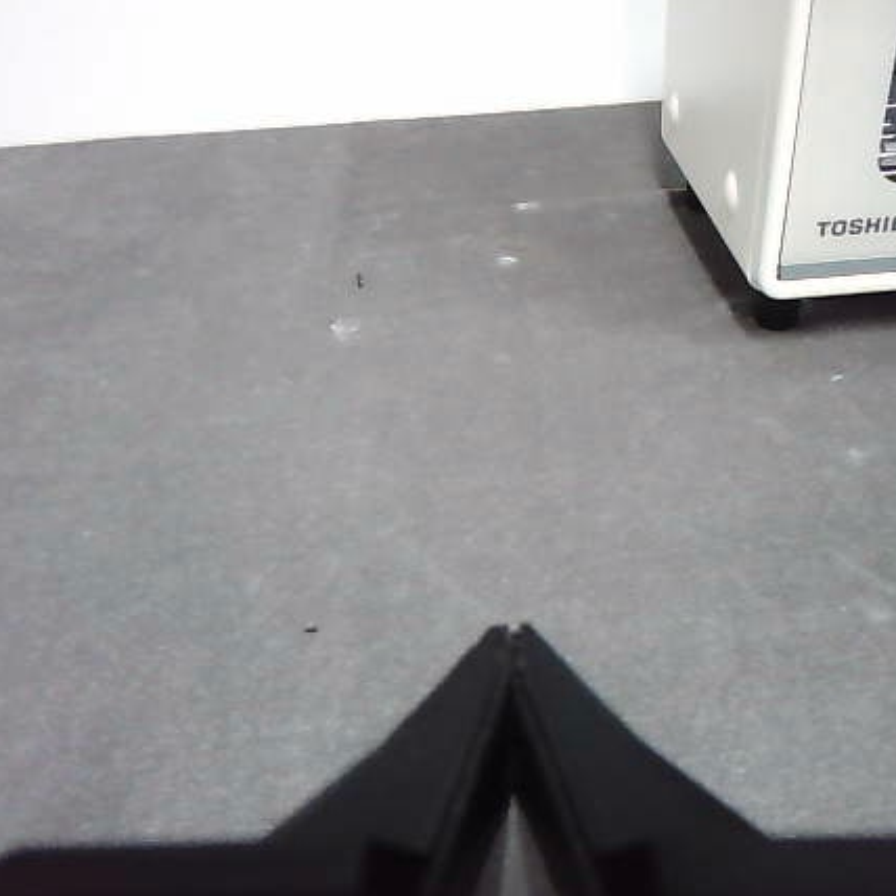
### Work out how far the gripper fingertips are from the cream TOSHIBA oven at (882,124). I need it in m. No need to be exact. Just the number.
0.30

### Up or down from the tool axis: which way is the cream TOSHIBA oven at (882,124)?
up

